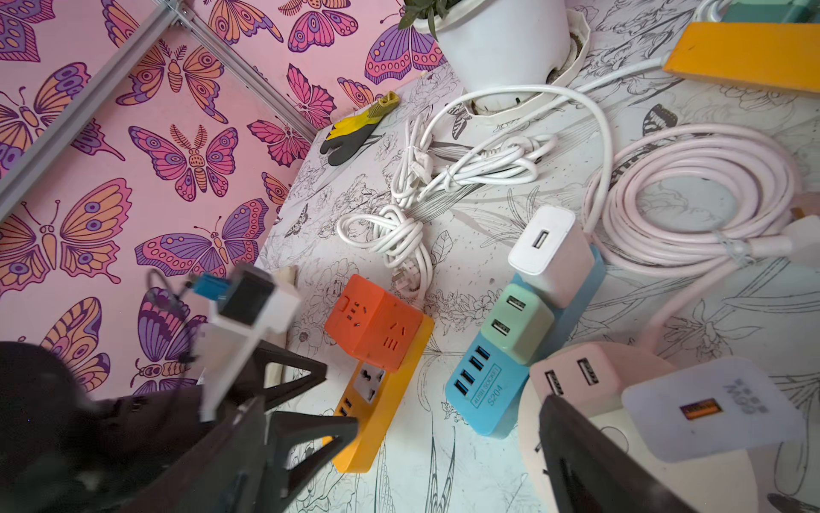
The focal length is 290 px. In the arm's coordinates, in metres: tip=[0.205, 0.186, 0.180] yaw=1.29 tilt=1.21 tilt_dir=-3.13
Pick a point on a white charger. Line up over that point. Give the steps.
White charger: pixel (551, 257)
Going straight down, the gripper lands at: (539, 450)
Error right in the image ≈ 0.049 m
Error up in the image ≈ 0.088 m
Image right, in the arm's axes = (cos(yaw), sin(yaw)) = (cos(1.29), sin(1.29)) = (0.277, 0.961)
Image up, in the arm's axes = (-sin(yaw), cos(yaw)) = (-0.961, 0.277)
Move = error right * image right + error up * image up = 0.049 * (0.277, 0.961) + 0.088 * (-0.961, 0.277) = (-0.071, 0.071) m
Target = tip + move = (0.205, 0.186) + (-0.071, 0.071) = (0.134, 0.257) m
Length of the move = sqrt((-0.071)^2 + 0.071^2) = 0.100 m
Already lined up (within 0.02 m)? 0.100 >= 0.02, so no
